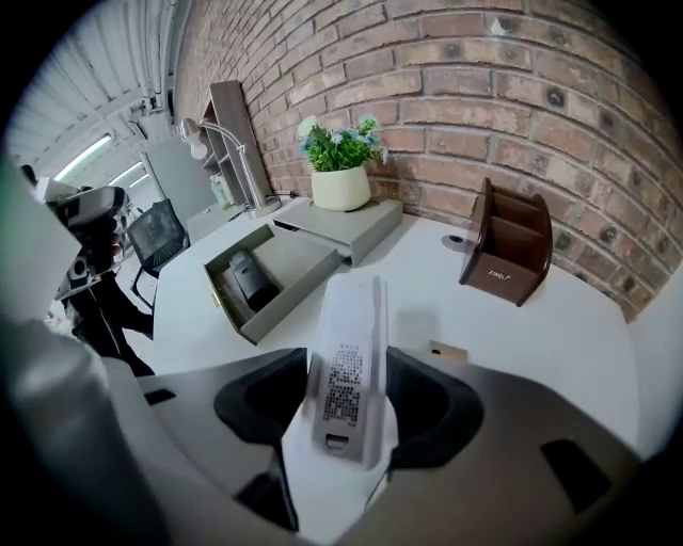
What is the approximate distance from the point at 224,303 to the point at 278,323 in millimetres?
91

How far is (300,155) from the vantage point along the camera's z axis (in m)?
0.475

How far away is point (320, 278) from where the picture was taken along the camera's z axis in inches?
9.61

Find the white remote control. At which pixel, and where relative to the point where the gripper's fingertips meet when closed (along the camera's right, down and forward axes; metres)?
(349, 363), offset (0.009, -0.001, -0.020)

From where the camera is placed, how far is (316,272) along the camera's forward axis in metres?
0.231

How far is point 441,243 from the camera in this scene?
0.280m

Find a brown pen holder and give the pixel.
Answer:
(510, 251)

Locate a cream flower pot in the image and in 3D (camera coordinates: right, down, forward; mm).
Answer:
[343, 180], at (-5, -170, 276)

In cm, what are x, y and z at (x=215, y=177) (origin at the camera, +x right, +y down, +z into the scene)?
(-80.0, -58.3, 74.7)

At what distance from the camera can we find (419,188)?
32.0 cm

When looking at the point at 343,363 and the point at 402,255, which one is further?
the point at 402,255

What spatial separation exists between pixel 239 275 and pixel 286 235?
131mm

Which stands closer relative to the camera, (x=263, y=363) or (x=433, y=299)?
(x=263, y=363)

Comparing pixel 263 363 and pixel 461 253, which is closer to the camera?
pixel 263 363

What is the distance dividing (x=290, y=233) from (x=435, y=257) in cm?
27.7

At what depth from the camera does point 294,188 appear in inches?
24.08

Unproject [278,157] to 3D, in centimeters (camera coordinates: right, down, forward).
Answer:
(-27.5, -46.9, 54.9)

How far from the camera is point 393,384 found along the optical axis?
0.078 meters

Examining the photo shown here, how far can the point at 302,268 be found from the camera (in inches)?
10.84

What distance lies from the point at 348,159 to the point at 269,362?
1.006 ft

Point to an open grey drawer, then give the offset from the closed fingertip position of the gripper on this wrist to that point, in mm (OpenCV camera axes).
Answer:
(281, 280), offset (-102, -39, 155)
